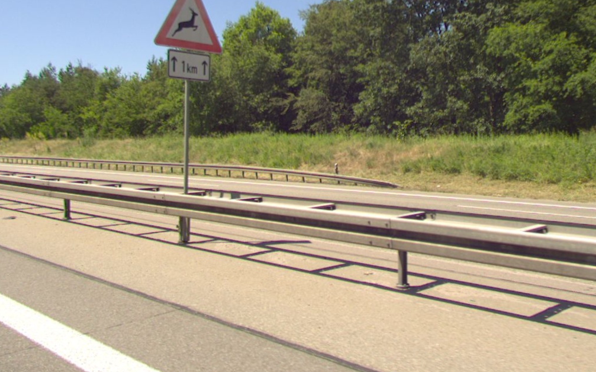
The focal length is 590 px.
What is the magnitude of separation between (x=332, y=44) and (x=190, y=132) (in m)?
19.7

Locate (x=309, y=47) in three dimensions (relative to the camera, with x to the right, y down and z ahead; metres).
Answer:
(1.12, -13.25, 57.39)

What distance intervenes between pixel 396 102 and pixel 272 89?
19539 mm

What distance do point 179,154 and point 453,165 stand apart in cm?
2594

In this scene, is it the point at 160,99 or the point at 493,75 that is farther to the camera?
the point at 160,99

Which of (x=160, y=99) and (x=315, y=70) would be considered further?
(x=160, y=99)

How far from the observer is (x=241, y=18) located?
6608cm

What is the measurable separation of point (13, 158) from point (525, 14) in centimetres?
5253

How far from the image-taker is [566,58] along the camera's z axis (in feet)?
103

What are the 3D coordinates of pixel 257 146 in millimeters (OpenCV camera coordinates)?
(-2863, -2770, 42224)

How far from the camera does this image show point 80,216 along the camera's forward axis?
12.4 m

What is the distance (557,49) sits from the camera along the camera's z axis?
3145 centimetres

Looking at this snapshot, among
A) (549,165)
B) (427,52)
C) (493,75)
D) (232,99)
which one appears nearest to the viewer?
(549,165)

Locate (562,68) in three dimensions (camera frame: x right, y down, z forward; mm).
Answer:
(15058, -6438, 32235)

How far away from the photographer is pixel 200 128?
6072 centimetres

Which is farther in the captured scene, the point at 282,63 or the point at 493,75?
the point at 282,63

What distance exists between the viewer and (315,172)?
115 ft

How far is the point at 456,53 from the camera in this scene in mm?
38566

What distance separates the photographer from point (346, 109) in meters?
53.5

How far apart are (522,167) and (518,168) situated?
0.80 feet

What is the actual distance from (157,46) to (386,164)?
25393 mm

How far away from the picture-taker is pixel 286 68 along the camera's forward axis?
61970 millimetres

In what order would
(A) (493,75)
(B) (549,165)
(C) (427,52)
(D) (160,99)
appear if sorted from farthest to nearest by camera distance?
(D) (160,99) > (C) (427,52) > (A) (493,75) > (B) (549,165)
